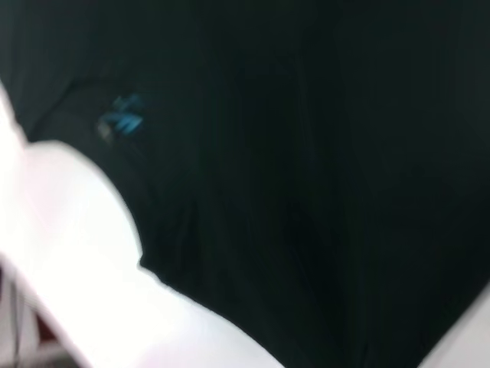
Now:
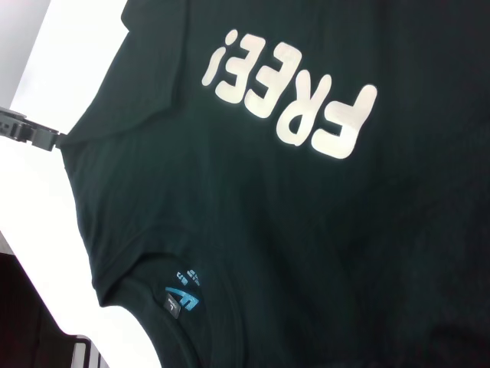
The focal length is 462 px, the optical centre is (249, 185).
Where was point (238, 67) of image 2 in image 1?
out of view
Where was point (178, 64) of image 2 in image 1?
out of view
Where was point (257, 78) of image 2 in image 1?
out of view
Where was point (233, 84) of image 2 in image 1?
out of view
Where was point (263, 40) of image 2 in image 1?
out of view
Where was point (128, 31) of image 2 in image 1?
out of view
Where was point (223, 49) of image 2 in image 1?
out of view
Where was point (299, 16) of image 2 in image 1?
out of view
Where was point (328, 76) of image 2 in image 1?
out of view
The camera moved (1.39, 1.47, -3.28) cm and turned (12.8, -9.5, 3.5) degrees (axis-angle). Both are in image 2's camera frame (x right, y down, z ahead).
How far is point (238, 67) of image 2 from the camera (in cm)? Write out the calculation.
Match in image 1: out of view, so can't triangulate
Depth by eye ≈ 37.0 cm
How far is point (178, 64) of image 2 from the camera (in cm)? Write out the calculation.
Match in image 1: out of view, so can't triangulate
Depth by eye ≈ 43.1 cm
